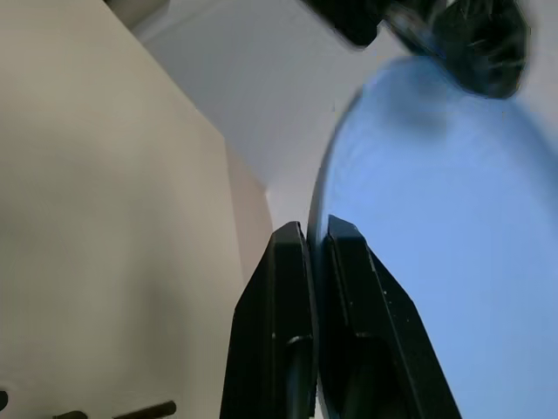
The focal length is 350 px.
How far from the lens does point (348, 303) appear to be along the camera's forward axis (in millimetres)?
64

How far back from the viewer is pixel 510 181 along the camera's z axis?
0.568 ft

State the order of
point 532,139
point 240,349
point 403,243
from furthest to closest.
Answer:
point 532,139
point 403,243
point 240,349

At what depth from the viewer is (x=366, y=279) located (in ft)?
0.22

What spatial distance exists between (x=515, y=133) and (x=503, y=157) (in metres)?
0.01

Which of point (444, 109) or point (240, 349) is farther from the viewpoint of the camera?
point (444, 109)

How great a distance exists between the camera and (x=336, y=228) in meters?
0.08

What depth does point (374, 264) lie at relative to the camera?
0.235 feet

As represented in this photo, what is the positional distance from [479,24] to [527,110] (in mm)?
80

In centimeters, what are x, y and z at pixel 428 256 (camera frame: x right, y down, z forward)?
(6.0, 1.8, 13.5)

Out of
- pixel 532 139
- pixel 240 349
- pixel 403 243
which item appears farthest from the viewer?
pixel 532 139

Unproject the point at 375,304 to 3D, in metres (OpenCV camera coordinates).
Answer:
(0.019, 0.018, 0.065)

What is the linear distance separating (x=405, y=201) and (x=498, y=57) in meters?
0.06

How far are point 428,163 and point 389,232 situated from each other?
0.04 meters

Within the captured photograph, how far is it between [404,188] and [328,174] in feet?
0.20

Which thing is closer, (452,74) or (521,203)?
(452,74)

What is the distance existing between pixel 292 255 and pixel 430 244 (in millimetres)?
87

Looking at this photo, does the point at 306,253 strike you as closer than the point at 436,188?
Yes

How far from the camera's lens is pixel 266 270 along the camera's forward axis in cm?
7.2

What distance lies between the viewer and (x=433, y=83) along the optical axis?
0.14 m

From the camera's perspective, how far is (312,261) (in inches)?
3.04

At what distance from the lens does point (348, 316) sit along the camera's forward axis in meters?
0.06

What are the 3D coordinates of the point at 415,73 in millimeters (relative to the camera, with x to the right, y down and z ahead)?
(56, -54, 136)
